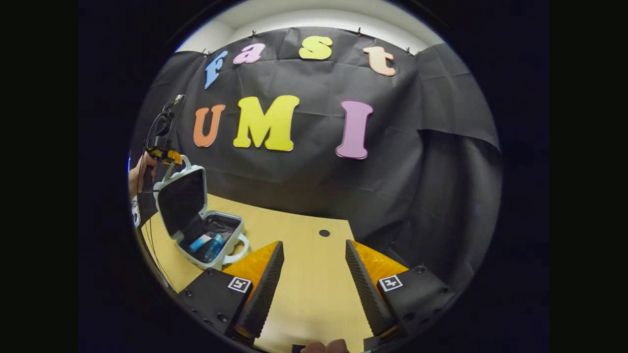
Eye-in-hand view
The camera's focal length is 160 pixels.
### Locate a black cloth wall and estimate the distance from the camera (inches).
(314,171), 28.5 inches

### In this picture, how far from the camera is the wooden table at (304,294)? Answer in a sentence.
Looking through the camera, the wooden table at (304,294) is about 12.2 inches away.

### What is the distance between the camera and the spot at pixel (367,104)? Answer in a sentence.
Along the camera's viewing axis, the spot at pixel (367,104) is 25.3 inches out.

